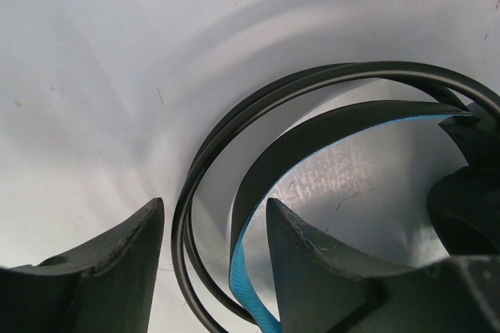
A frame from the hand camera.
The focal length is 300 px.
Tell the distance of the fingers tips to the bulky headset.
roughly 12.9 centimeters

